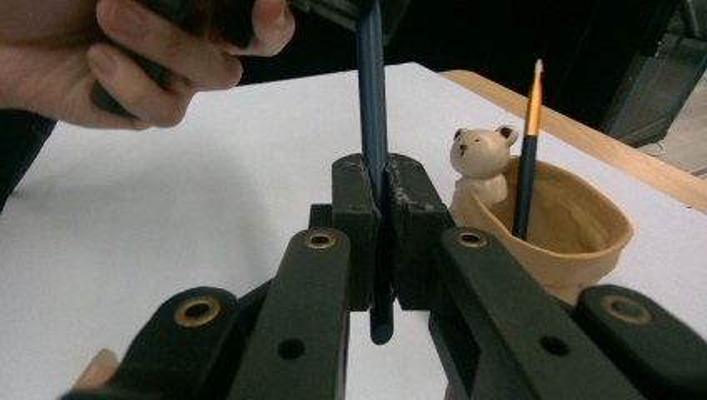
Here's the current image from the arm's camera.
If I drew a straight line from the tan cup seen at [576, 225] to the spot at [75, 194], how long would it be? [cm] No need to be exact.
about 36 cm

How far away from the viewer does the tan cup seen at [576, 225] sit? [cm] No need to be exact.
about 19 cm

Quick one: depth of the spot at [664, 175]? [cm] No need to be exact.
about 36 cm

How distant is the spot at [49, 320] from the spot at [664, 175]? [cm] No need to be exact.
about 52 cm

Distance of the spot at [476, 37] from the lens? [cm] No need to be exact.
about 139 cm

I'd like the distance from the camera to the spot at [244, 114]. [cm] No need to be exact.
about 41 cm

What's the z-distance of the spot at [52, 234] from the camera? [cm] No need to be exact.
about 26 cm

